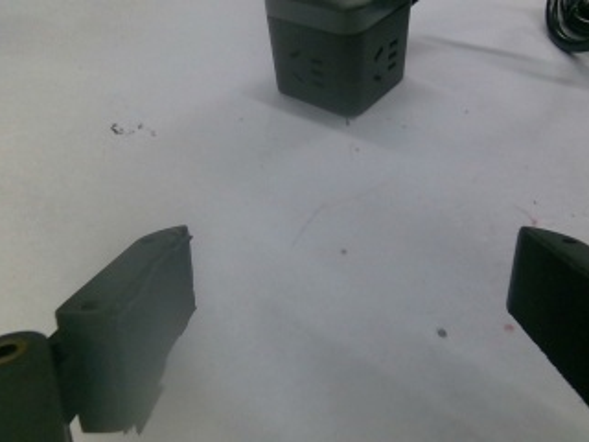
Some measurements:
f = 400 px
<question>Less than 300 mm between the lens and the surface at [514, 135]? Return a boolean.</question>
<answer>true</answer>
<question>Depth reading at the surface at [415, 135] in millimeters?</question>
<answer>199 mm</answer>
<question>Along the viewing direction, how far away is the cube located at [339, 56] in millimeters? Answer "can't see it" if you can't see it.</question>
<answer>190 mm</answer>
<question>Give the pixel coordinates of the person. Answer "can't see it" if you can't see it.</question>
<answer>can't see it</answer>
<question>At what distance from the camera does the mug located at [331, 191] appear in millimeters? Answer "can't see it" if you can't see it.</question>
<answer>can't see it</answer>
